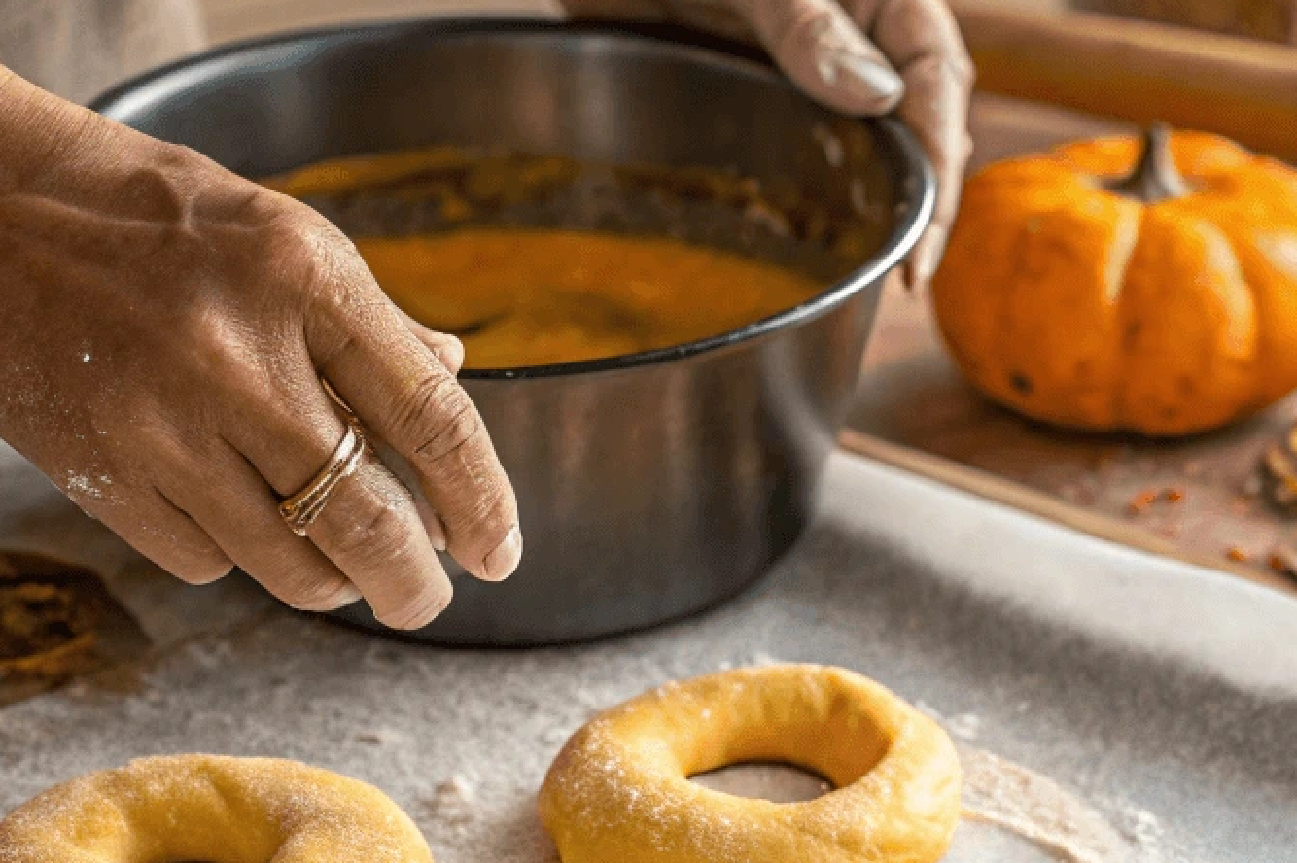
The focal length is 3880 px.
distance from camera to the orange pumpkin at (1148, 282): 106.2cm
